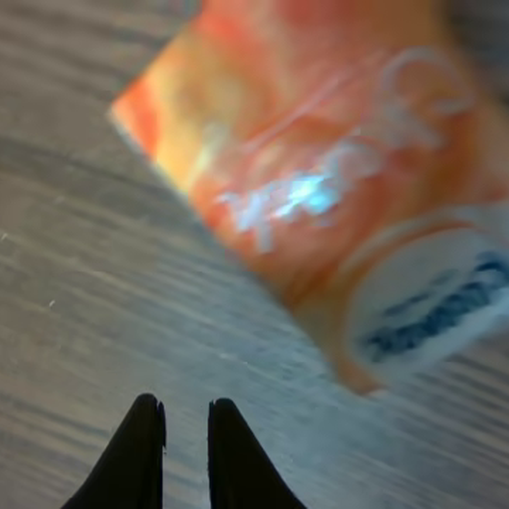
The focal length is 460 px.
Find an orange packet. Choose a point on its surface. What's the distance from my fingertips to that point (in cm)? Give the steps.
Where the fingertips would meet: at (197, 420), depth ≈ 9.5 cm
Orange packet: at (310, 115), depth ≈ 7.0 cm
Ahead = object depth - fingertip depth = 7.0 - 9.5 = -2.5 cm
Right of the fingertips ≈ 1.7 cm
Down from the fingertips ≈ -5.6 cm
Distance = √(ahead² + right² + down²) = √((-2.5)² + 1.7² + (-5.6)²) = 6.4 cm
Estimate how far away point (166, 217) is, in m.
0.12
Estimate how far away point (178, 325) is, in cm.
13.5
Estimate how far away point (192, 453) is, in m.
0.15
